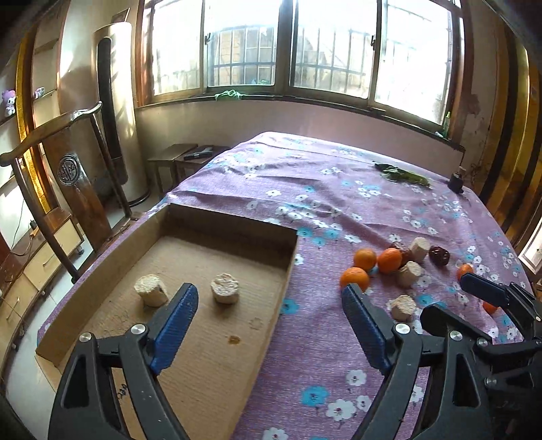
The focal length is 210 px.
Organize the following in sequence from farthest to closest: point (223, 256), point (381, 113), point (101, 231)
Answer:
1. point (381, 113)
2. point (101, 231)
3. point (223, 256)

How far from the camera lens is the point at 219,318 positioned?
0.636 ft

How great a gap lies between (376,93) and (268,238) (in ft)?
4.65

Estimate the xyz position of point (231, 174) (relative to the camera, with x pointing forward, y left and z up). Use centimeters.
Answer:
(44.2, 8.6, 11.9)

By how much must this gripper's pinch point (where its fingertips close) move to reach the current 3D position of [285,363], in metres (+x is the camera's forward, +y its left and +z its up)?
(0.034, -0.014, -0.092)

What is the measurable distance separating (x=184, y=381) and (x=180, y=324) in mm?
109

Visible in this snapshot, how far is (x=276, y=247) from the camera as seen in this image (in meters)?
0.28

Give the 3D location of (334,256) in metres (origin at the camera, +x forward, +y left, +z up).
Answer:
(0.279, -0.088, -0.038)

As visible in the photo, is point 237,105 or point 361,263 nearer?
point 361,263

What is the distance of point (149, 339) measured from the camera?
0.06m

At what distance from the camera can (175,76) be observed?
1369 mm

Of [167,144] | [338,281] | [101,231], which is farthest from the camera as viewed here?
[167,144]

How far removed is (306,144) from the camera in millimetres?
661

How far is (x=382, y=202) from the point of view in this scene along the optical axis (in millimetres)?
397

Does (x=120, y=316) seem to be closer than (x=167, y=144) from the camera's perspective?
Yes

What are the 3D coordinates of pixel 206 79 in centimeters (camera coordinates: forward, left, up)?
(129.4, 51.7, 119.0)

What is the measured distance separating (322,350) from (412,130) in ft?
4.65

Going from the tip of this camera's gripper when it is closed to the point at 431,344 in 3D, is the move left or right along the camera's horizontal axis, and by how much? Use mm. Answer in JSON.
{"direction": "right", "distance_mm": 65}

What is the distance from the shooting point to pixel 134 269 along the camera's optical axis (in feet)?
0.76

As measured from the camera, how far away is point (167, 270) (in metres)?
0.24

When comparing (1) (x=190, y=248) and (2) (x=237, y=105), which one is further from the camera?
(2) (x=237, y=105)

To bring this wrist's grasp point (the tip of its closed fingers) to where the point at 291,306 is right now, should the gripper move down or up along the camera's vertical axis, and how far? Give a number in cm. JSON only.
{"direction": "down", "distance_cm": 5.1}

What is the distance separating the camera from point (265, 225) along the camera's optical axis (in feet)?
0.87

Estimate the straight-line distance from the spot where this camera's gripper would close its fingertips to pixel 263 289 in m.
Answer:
0.10

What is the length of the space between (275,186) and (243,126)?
1.15 meters

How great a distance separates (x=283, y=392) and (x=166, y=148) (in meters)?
1.96

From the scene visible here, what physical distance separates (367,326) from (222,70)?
1.87 meters
